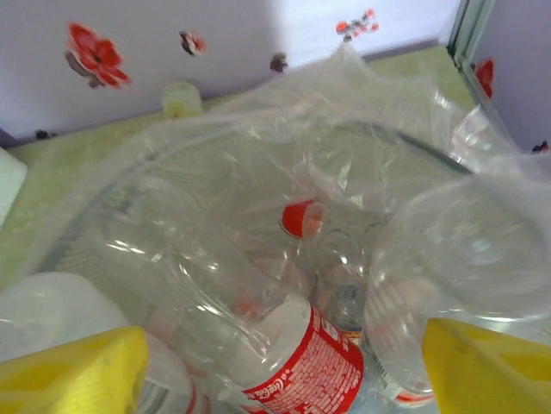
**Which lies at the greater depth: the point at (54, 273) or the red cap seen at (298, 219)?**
the red cap seen at (298, 219)

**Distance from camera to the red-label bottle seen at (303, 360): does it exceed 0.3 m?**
nope

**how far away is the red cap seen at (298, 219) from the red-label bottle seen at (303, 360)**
0.092 m

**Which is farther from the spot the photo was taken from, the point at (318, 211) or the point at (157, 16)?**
the point at (157, 16)

